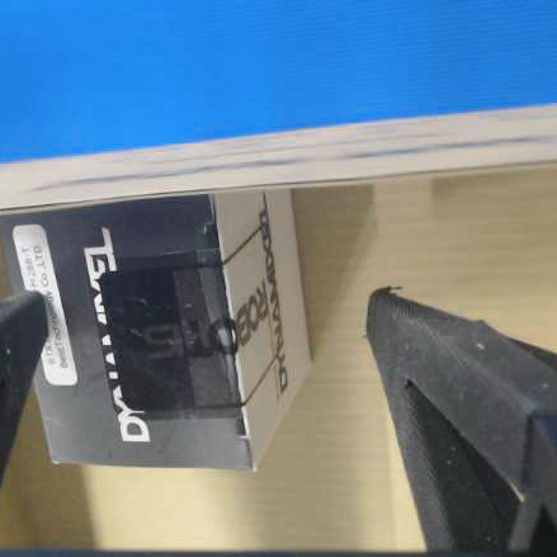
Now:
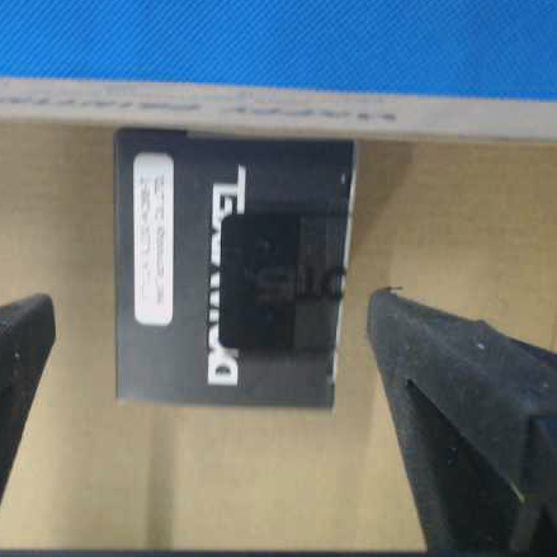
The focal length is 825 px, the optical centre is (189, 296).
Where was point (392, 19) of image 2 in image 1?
[467, 21]
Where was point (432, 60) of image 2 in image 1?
[524, 57]
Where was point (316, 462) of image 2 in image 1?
hidden
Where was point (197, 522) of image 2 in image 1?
out of view
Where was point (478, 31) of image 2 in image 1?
out of view
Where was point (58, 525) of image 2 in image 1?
out of view
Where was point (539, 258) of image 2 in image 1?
out of view
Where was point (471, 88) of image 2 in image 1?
out of view
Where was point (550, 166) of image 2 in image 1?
out of view
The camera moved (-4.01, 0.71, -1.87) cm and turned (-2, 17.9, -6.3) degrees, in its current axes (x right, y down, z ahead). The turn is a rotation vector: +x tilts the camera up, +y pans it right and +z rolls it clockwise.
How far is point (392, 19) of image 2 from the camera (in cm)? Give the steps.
In image 1: (467, 21)
Lens distortion: small
With the camera's turn undone = (467, 21) rotated by (2, -17.9, 6.3) degrees = (230, 22)
Disparity in x = 230 - 392 = -162 px
Pixels from centre = 230 - 189 = 41 px
Depth = (focal length * move right - pixels from centre * move ahead) / disparity = (825 * (-4.01) - 41 * (-1.87)) / (-162) = (-3308.25 - (-76.67)) / (-162) = -3231.58 / (-162) = 19.9 cm
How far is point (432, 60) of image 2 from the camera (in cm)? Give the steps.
In image 1: (524, 57)
Lens distortion: small
With the camera's turn undone = (524, 57) rotated by (2, -17.9, 6.3) degrees = (275, 67)
Disparity in x = 275 - 432 = -157 px
Pixels from centre = 275 - 189 = 86 px
Depth = (focal length * move right - pixels from centre * move ahead) / disparity = (825 * (-4.01) - 86 * (-1.87)) / (-157) = (-3308.25 - (-160.82)) / (-157) = -3147.43 / (-157) = 20.0 cm
